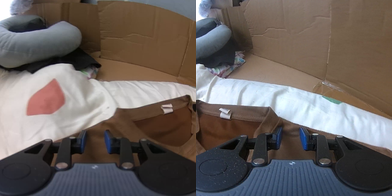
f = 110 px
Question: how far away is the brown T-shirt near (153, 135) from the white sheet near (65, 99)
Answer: 0.159 m or so.

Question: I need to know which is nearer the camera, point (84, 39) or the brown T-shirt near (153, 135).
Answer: The closer one is the brown T-shirt near (153, 135).

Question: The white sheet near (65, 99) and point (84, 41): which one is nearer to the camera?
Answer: The white sheet near (65, 99).

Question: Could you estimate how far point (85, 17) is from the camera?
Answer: 0.297 m, roughly.

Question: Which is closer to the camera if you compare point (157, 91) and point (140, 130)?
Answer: Point (140, 130) is nearer.

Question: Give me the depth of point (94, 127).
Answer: About 0.160 m.

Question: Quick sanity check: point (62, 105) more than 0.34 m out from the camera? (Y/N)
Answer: N

